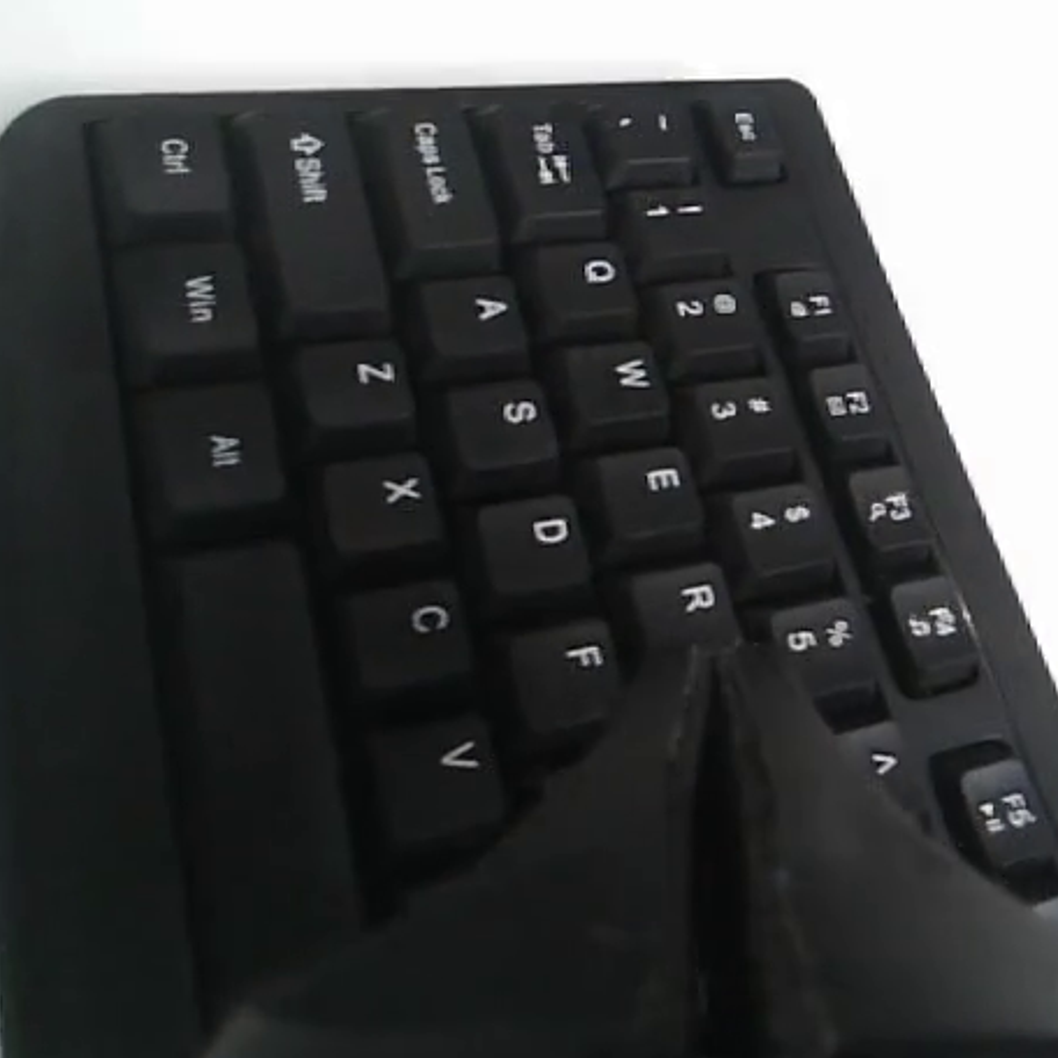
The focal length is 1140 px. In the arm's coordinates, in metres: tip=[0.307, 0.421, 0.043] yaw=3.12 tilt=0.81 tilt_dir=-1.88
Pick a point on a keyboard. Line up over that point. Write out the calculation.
Keyboard: pixel (407, 414)
Spot straight below the gripper: (590, 838)
Offset right in the picture: about -0.034 m
Offset up in the picture: about 0.055 m
Picture right, in the arm's axes = (cos(yaw), sin(yaw)) = (cos(3.12), sin(3.12)) = (-1.000, 0.022)
Picture up, in the arm's axes = (-sin(yaw), cos(yaw)) = (-0.022, -1.000)
Move = offset right * picture right + offset up * picture up = -0.034 * (-1.000, 0.022) + 0.055 * (-0.022, -1.000) = (0.033, -0.056) m
Goal = tip + move = (0.307, 0.421) + (0.033, -0.056) = (0.340, 0.365) m
Length of the move = sqrt(0.033^2 + (-0.056)^2) = 0.065 m
Lined up before the move (within 0.02 m)? 0.065 >= 0.02, so no
